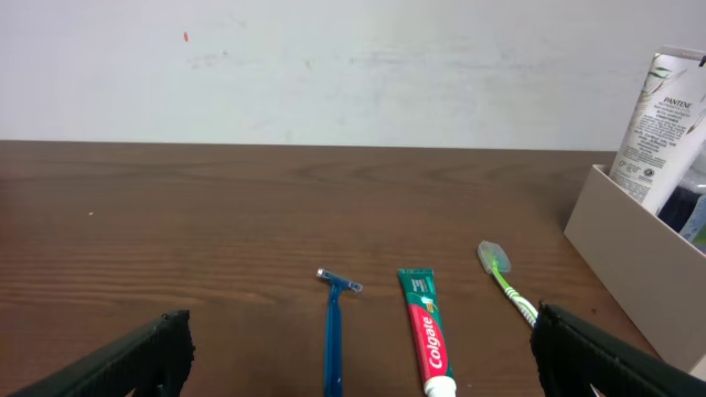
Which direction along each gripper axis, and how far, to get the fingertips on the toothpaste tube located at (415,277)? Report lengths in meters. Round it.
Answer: 0.06 m to the right; 0.14 m down; 0.20 m forward
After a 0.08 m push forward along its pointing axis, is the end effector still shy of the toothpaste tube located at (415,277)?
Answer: Yes
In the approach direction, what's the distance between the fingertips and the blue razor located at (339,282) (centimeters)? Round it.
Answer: 20 cm
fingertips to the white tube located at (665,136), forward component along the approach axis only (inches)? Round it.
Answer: 9 in
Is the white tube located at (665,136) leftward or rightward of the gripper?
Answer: Right
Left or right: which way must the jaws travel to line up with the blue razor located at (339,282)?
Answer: Left
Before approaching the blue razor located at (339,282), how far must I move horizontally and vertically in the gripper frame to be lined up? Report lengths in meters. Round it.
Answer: 0.01 m to the left; 0.15 m down
